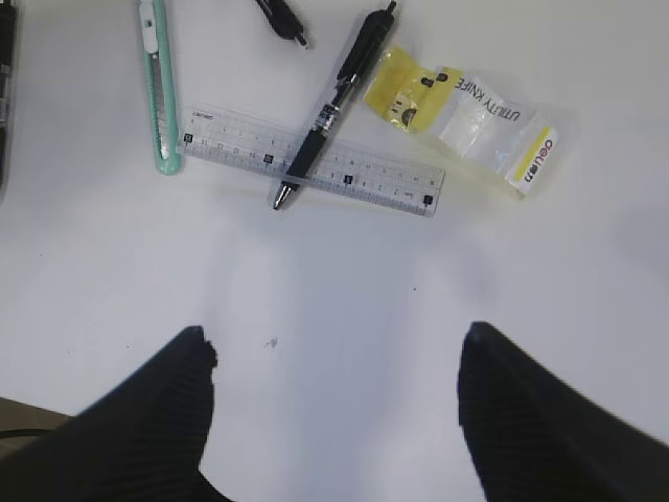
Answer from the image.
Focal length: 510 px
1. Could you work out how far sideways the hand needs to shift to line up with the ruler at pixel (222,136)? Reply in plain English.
Taken left-right from the claw, the ruler at pixel (222,136) is located 6.2cm left.
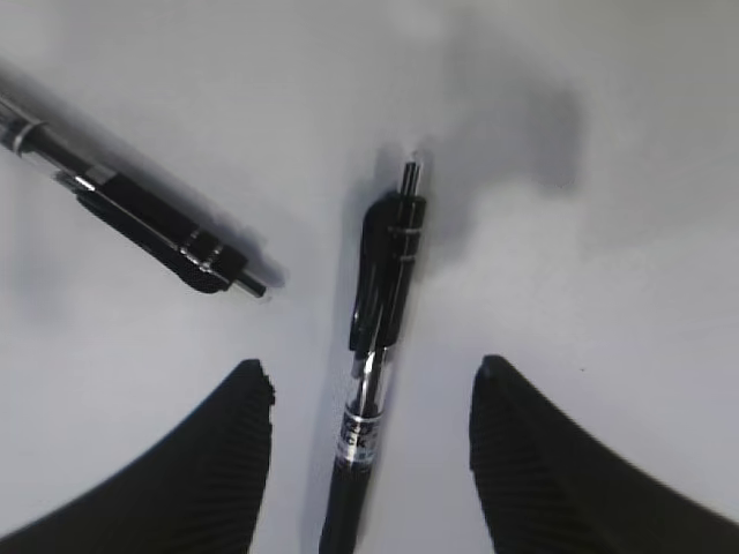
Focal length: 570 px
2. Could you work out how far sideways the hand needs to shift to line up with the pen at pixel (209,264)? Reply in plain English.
Taken left-right from the claw, the pen at pixel (209,264) is located 4.3cm left.
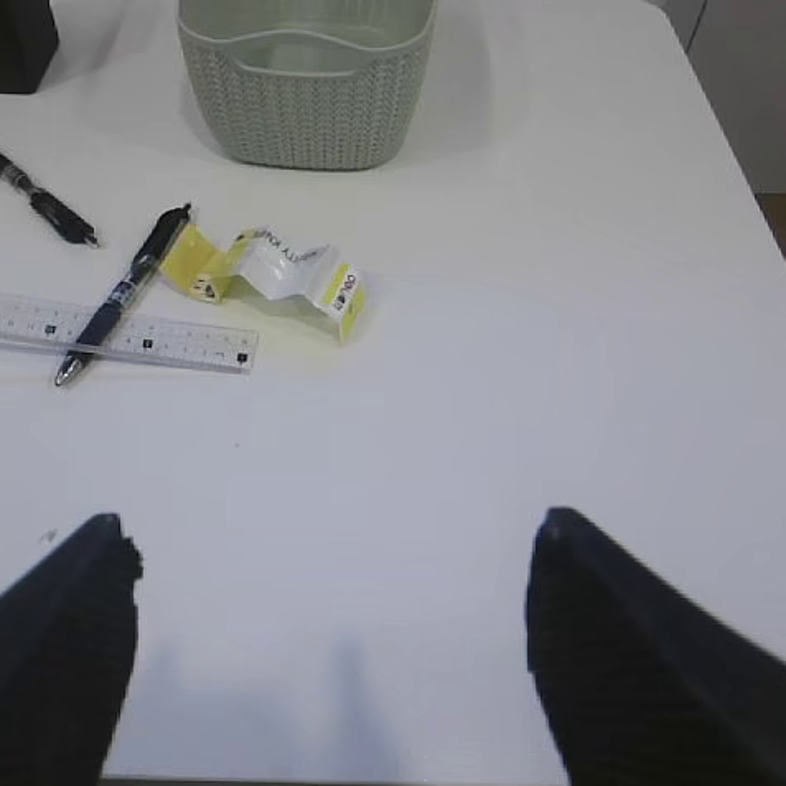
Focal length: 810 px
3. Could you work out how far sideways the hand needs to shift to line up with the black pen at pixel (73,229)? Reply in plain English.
Taken left-right from the claw, the black pen at pixel (73,229) is located 14.2cm left.
